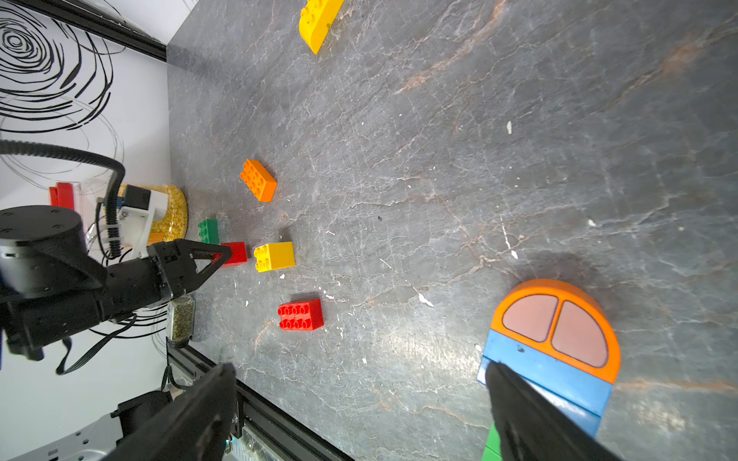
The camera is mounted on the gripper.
Compared with the jaws, the orange brick at (x=257, y=178) is off to the left.
To reach the yellow brick at (x=275, y=255), the hand has to go left.
Horizontally, the red lego brick at (x=301, y=315) is offset from the gripper to the left.
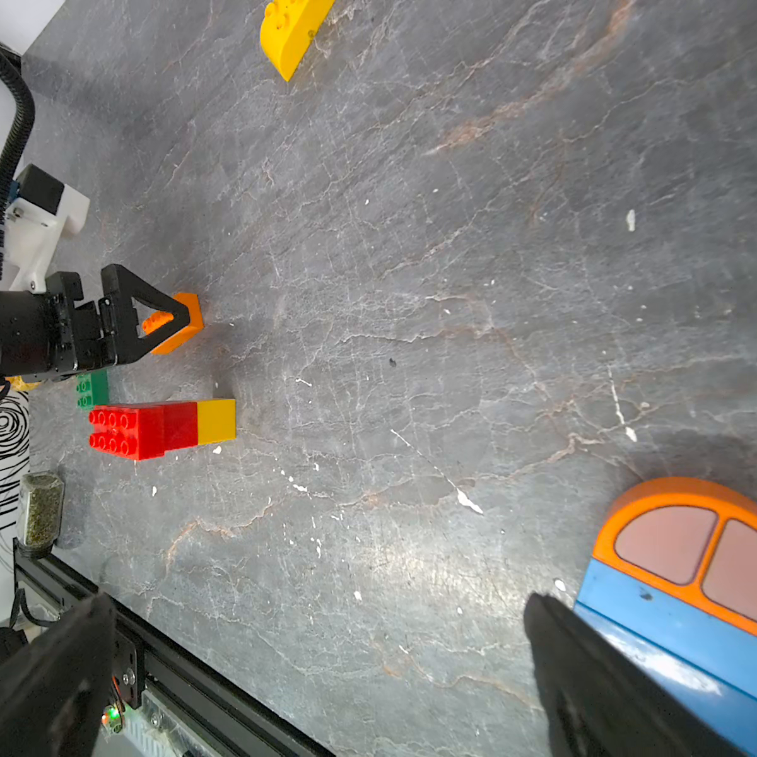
Compared with the jaws, the yellow rounded-top lego brick at (x=297, y=27) is off to the left.
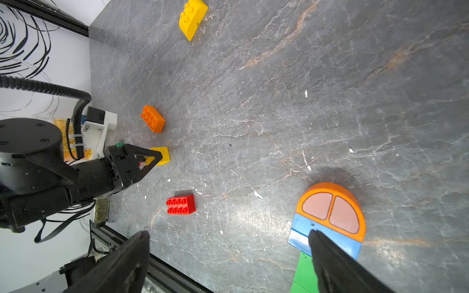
Compared with the jaws, the orange brick at (x=155, y=121) is off to the left.
